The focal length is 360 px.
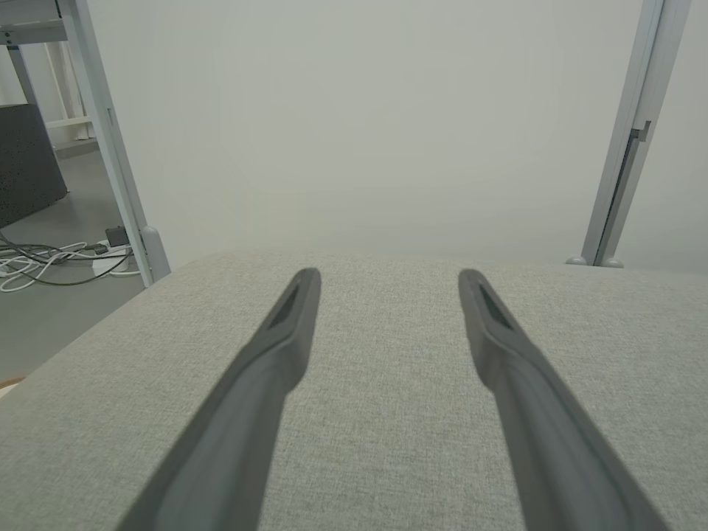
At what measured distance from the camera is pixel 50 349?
99.6 centimetres

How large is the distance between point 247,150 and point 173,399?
0.601 meters

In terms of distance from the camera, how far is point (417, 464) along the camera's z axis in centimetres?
20.8

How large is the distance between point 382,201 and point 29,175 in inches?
70.25

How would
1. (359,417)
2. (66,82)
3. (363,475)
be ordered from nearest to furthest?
(363,475)
(359,417)
(66,82)

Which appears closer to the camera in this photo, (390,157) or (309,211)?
(390,157)

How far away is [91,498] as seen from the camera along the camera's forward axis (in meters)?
0.216

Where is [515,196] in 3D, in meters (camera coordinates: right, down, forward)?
(0.310, -0.133, 0.661)

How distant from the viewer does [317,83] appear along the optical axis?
66.5cm

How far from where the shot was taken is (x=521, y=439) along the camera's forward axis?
0.203 ft

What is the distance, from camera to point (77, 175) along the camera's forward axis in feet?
7.805

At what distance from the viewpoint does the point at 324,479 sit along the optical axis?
0.209 m

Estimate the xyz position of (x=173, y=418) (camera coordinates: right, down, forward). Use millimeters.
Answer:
(-119, 102, 260)

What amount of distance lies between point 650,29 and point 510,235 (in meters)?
0.400

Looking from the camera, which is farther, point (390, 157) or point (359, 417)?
point (390, 157)

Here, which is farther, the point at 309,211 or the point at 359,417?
the point at 309,211

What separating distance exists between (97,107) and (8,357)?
0.684m

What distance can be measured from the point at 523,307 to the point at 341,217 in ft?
1.675

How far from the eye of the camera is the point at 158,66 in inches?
28.85

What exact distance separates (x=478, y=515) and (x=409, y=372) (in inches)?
4.08

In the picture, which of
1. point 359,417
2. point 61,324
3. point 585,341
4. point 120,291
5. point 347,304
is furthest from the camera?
point 120,291

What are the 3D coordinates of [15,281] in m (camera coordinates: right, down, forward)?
(-1.133, 0.052, 1.322)

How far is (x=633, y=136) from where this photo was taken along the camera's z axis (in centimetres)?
57.1
